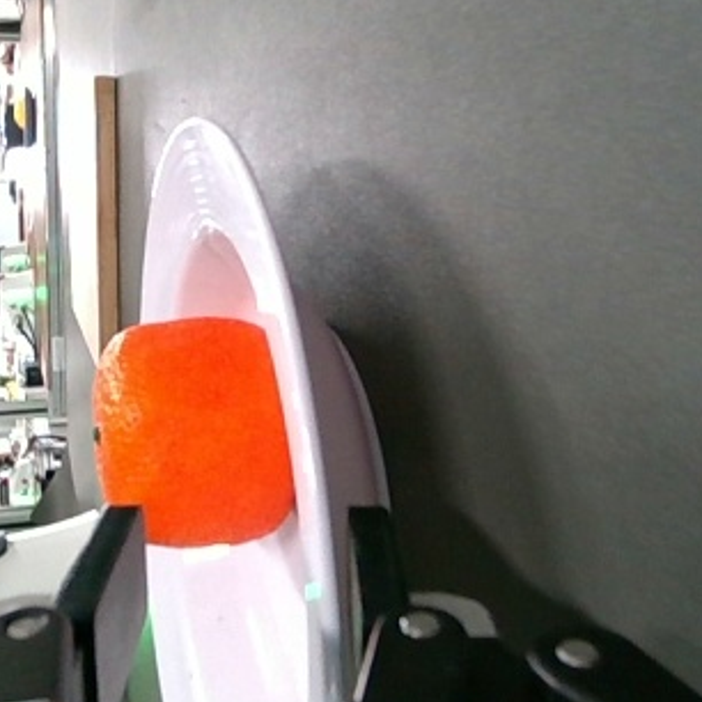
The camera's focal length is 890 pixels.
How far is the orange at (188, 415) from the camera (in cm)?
22.2
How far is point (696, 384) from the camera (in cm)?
11.3
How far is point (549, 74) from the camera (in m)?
0.142
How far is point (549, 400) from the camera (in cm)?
14.3
